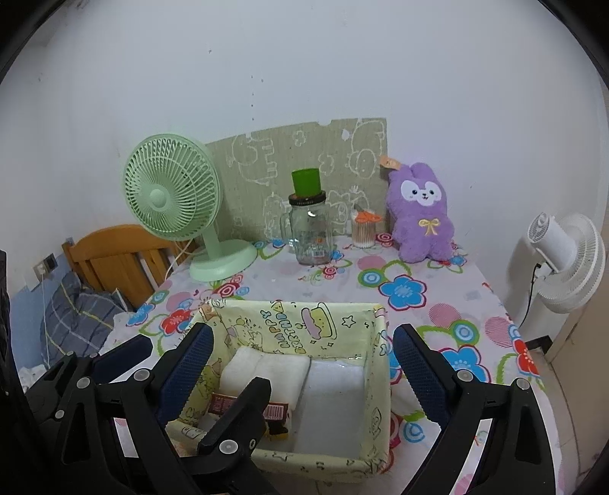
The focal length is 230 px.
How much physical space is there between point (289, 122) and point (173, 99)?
335 mm

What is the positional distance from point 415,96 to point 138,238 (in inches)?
35.23

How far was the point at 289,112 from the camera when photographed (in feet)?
1.478

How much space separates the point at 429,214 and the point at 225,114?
0.510 meters

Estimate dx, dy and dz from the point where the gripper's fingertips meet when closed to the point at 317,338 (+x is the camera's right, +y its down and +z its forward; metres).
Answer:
(0.014, 0.046, 0.110)

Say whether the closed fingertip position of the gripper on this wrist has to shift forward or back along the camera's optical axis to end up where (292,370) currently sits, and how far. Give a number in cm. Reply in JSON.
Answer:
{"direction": "forward", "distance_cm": 10.6}

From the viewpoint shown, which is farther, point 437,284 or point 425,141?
point 425,141

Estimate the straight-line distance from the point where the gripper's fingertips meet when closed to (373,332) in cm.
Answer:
10.3

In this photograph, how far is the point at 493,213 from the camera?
18.86 inches

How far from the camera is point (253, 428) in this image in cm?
7.9

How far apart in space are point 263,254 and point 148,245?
42.9 centimetres

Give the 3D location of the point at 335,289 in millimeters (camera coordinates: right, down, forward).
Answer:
(56, 50, 399)

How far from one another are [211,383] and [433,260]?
1.446 ft

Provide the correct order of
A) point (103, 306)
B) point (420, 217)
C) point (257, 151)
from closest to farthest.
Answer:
point (420, 217) < point (257, 151) < point (103, 306)

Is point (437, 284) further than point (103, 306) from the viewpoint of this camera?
No

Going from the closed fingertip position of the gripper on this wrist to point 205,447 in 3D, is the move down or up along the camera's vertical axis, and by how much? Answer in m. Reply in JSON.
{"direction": "down", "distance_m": 0.029}

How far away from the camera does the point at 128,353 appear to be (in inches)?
4.66

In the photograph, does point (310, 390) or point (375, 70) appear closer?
point (310, 390)

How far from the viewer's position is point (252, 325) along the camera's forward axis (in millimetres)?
251

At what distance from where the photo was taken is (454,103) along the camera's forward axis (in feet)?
1.204

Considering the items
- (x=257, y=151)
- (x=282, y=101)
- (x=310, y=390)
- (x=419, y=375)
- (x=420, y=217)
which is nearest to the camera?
(x=419, y=375)

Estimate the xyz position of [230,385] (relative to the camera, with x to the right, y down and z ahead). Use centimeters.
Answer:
(-7.7, 13.3, 21.8)

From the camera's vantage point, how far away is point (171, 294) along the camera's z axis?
456 millimetres

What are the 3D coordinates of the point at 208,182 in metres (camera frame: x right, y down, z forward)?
(-0.159, -0.134, 0.360)

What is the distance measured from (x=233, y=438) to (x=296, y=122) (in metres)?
0.548

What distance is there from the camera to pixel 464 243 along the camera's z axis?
21.25 inches

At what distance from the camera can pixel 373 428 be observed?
0.121 m
